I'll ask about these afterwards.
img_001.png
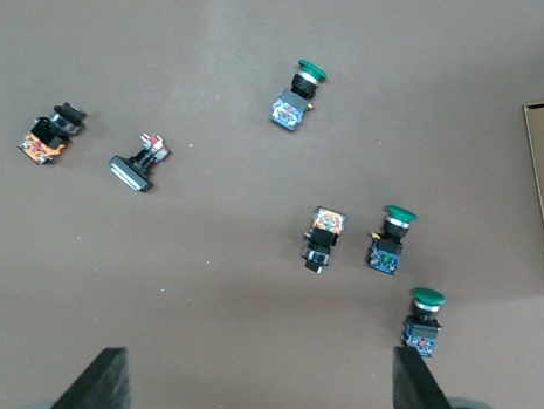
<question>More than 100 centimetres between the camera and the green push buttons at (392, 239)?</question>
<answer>No</answer>
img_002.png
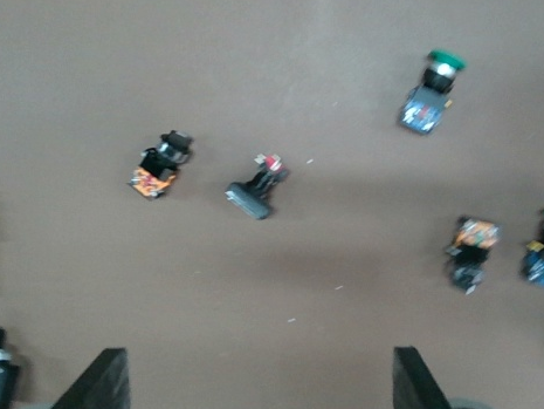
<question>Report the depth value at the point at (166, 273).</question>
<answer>About 53 centimetres</answer>
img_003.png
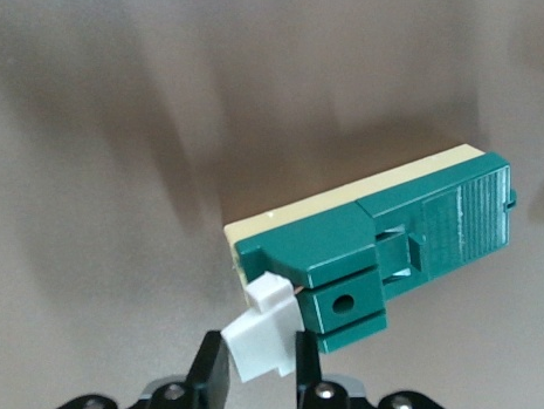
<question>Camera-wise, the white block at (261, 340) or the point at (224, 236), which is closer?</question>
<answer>The white block at (261, 340)</answer>
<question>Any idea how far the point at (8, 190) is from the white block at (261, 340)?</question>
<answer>About 10 centimetres</answer>
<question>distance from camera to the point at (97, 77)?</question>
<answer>About 15 centimetres</answer>
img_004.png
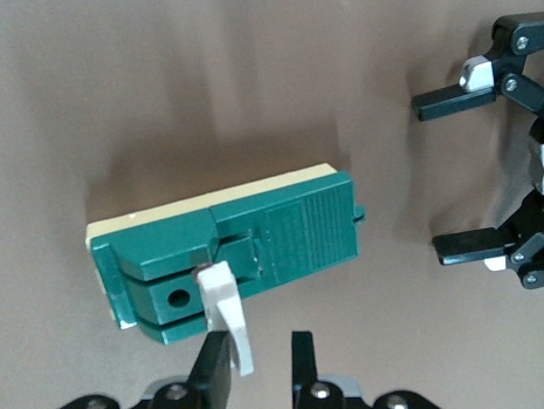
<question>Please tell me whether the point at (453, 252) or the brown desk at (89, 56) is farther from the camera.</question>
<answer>The point at (453, 252)</answer>
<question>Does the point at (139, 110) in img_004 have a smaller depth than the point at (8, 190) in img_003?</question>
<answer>No</answer>
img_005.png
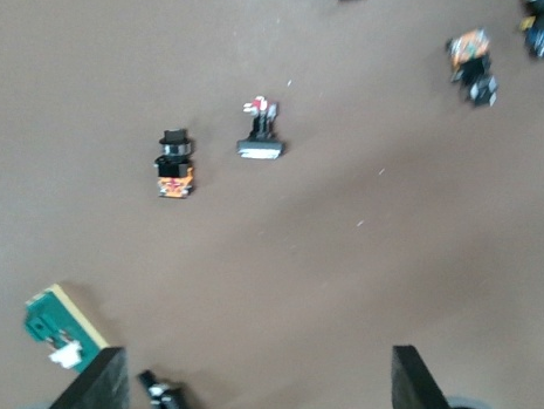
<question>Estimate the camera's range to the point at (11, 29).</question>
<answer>About 52 centimetres</answer>
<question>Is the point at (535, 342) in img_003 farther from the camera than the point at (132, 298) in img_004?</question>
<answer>Yes</answer>
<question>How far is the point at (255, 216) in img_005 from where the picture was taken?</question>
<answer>About 55 centimetres</answer>
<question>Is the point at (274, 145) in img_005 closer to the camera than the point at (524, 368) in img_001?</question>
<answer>Yes</answer>
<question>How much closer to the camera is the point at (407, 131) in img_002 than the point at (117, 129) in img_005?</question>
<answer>7 centimetres</answer>
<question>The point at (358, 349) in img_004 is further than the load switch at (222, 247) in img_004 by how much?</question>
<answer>About 9 centimetres</answer>
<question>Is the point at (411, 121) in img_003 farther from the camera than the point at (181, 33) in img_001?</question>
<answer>No</answer>
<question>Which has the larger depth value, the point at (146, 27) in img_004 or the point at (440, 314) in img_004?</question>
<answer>The point at (440, 314) in img_004</answer>
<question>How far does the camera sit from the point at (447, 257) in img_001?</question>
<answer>About 56 centimetres</answer>
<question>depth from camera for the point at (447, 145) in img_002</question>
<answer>About 46 centimetres</answer>
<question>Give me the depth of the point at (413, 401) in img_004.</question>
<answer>About 11 centimetres</answer>
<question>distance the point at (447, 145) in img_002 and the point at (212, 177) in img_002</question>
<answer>About 25 centimetres</answer>
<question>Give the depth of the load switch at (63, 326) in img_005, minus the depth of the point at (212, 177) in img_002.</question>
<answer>9 centimetres</answer>
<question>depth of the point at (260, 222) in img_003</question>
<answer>About 19 centimetres</answer>
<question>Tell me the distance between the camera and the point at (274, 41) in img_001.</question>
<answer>About 53 centimetres</answer>
